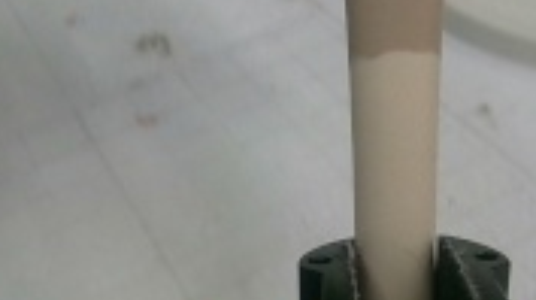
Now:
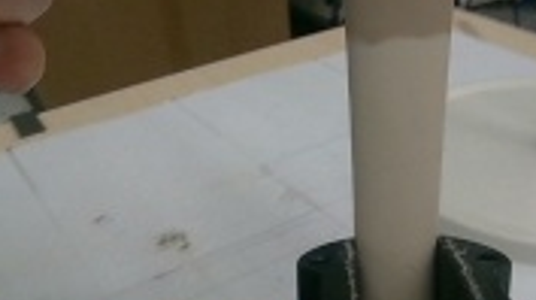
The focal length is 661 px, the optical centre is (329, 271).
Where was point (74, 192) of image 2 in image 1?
out of view
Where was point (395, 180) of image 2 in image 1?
moved
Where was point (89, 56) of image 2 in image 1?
out of view
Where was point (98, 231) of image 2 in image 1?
[70, 34]
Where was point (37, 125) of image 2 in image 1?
out of view
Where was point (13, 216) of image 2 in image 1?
out of view
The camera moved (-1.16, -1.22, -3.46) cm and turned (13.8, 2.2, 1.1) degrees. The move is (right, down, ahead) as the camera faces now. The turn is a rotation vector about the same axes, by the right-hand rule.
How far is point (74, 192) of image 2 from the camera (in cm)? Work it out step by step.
Match in image 1: out of view, so can't triangulate
Depth by eye ≈ 40.6 cm
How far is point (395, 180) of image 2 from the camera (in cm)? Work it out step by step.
Match in image 1: it moved, so can't triangulate
Depth by eye ≈ 9.4 cm
